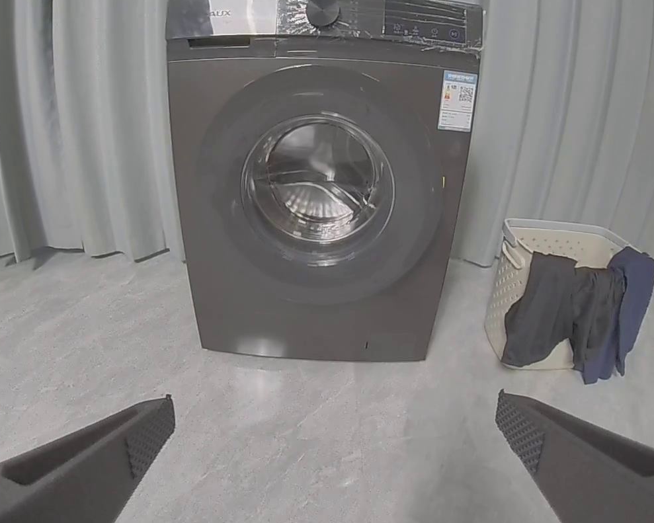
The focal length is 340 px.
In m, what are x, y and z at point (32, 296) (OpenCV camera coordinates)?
(-1.058, 0.149, 1.016)

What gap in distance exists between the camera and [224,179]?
627 mm

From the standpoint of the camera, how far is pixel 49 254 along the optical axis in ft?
4.227

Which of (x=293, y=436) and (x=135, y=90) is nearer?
(x=293, y=436)

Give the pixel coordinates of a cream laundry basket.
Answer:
[553, 246]

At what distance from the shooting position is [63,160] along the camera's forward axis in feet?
3.608

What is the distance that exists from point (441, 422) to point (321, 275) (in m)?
0.431

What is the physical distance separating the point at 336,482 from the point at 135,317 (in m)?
0.764

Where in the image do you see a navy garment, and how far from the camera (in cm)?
(625, 305), 67.3 cm

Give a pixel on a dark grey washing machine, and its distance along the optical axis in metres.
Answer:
[315,174], 0.645 metres

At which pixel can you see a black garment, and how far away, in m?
(562,309), 0.687 m

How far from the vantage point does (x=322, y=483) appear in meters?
0.600

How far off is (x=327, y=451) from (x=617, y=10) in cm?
171.4

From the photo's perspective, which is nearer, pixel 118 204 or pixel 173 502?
pixel 173 502

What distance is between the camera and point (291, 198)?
2.193 feet

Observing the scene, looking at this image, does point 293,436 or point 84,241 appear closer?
point 293,436

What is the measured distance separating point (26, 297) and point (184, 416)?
0.846 meters

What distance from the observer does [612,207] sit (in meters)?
1.205

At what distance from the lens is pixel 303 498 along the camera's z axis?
1.877ft

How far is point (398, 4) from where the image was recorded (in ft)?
1.613

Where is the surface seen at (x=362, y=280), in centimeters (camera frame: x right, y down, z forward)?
(7.1, 3.8, 70.3)
